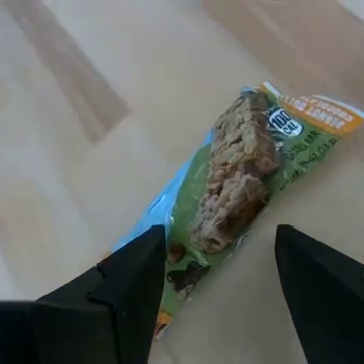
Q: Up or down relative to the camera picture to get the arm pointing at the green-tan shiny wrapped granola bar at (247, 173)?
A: up
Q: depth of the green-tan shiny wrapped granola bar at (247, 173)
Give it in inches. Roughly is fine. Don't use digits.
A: four inches
